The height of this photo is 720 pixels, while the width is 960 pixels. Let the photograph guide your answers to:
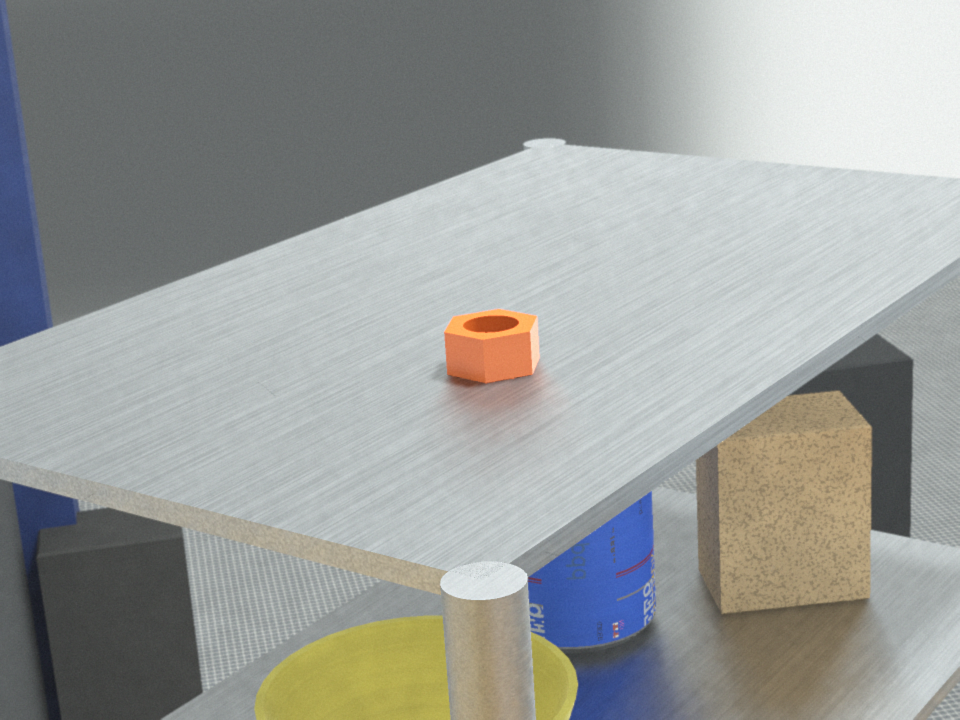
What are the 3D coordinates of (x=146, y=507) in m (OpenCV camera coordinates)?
(-0.086, 0.038, 0.465)

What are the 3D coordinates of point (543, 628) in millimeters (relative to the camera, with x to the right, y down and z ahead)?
(25, 104, 702)

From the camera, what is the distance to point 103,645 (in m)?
2.582

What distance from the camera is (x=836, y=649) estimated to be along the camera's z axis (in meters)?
0.697

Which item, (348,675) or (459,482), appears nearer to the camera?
(459,482)

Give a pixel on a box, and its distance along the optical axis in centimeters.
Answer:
(788, 507), 71.8 centimeters

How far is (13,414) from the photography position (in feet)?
1.731

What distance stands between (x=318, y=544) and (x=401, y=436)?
0.218 ft

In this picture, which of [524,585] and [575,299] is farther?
[575,299]

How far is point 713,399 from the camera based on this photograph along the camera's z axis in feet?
1.651

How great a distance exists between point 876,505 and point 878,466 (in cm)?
7.7

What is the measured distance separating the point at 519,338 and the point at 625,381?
0.033 metres

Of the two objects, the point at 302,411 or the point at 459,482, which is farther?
the point at 302,411

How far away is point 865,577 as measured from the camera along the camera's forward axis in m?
0.732

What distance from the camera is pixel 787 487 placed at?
71.5 cm

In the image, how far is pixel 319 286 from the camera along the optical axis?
0.635 meters

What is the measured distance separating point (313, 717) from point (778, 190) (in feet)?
0.910

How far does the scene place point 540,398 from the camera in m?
0.513
